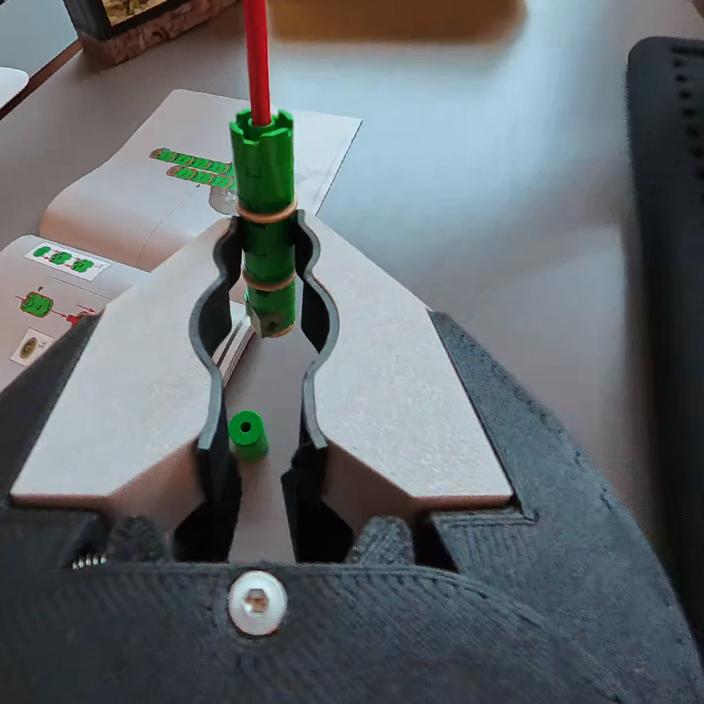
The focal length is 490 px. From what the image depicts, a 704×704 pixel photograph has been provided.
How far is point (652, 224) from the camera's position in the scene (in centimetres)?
30.4

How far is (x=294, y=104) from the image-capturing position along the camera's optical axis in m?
0.376

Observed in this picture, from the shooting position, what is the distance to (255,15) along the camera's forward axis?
0.089 metres

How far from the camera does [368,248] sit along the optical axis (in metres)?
0.305

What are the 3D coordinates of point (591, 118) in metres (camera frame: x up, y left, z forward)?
(0.176, -0.175, 0.371)

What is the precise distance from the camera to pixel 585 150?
35.4 centimetres

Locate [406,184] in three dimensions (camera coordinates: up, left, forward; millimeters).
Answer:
(117, -37, 333)

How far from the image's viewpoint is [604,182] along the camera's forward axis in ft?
1.107

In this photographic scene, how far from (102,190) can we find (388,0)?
0.368 meters

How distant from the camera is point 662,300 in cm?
27.7

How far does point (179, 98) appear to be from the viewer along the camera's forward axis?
381mm

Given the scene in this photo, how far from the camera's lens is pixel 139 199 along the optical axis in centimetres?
31.3

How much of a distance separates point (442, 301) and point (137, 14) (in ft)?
1.291

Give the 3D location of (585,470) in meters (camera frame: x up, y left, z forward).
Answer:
(-0.015, -0.031, 0.077)

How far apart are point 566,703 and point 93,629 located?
44 millimetres

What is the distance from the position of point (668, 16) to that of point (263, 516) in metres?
0.538

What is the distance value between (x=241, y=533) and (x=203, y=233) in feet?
0.509
